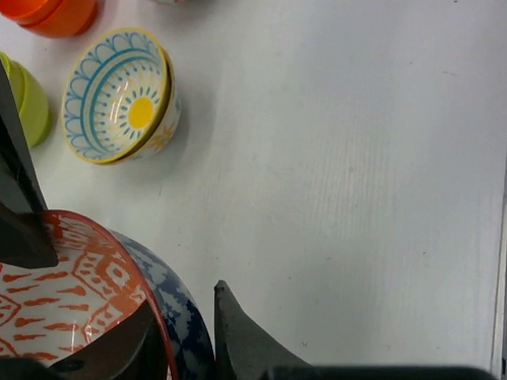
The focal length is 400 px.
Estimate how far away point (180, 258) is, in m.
0.36
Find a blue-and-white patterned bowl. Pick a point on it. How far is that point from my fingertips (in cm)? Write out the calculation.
Where the fingertips would meet: pixel (190, 307), depth: about 14.8 cm
Blue-and-white patterned bowl: pixel (117, 96), depth: about 39.5 cm
Forward = object depth - fingertip depth = 39.5 - 14.8 = 24.7 cm
Right of the fingertips: about -8.7 cm
Down from the fingertips: about -17.1 cm
Straight-line distance = sqrt(forward^2 + right^2 + down^2) = sqrt(24.7^2 + (-8.7)^2 + (-17.1)^2) = 31.3 cm
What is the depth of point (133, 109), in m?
0.39
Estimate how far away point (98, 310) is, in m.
0.17
